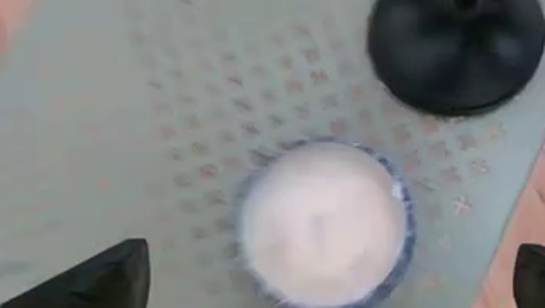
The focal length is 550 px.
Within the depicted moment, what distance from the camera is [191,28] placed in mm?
241

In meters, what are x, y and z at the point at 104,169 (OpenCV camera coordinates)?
(-0.071, 0.007, 0.233)

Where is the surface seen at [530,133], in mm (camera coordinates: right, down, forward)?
(100, -8, 210)

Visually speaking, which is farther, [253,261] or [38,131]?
[38,131]

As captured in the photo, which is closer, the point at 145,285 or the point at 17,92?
the point at 145,285

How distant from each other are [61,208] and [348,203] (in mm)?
124

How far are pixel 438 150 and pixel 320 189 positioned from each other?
0.06 m

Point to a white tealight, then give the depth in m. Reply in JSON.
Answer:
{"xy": [323, 227], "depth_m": 0.183}

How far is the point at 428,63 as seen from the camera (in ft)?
0.69

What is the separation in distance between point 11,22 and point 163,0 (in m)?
0.25

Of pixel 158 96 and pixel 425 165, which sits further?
pixel 158 96

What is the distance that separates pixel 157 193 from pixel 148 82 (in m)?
0.05

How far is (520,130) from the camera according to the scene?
0.21 metres

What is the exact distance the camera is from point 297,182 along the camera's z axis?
0.19m

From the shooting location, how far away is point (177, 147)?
0.23 meters

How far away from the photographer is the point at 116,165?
0.765 ft

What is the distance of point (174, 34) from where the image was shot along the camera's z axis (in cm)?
24.1

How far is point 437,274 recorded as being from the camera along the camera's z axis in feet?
0.67
